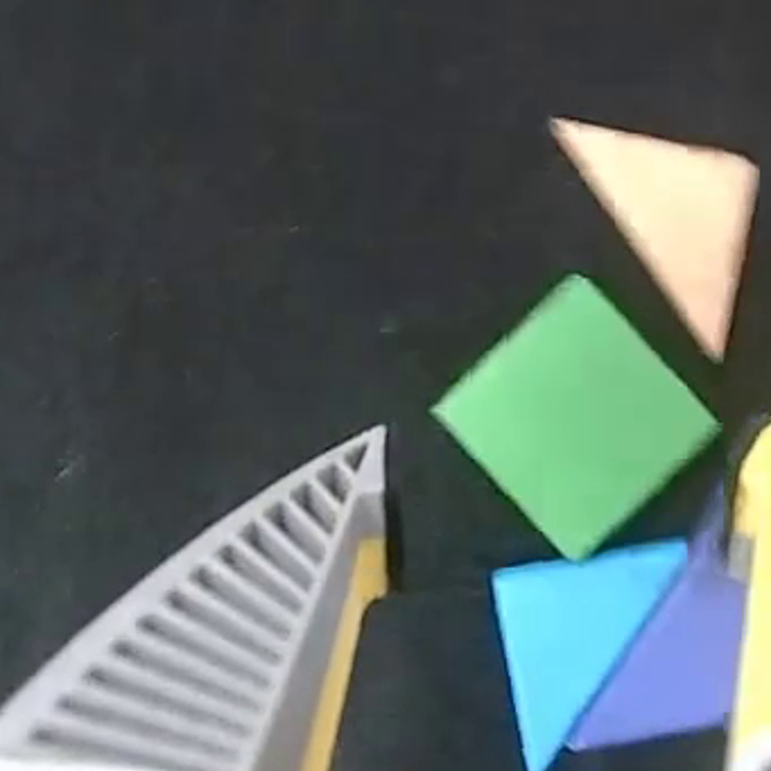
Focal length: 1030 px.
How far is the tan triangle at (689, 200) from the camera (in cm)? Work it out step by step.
Real span ≈ 2.5 cm
Endpoints: (630, 243), (746, 161)
Span in pixels = √((746 − 630)² + (243 − 161)²) = 142 px
Depth = focal length × real span / span in pixels = 1030 × 2.5 / 142 = 18.1 cm
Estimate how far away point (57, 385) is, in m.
0.182
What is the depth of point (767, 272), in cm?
18.1
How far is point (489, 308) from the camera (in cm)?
18.2
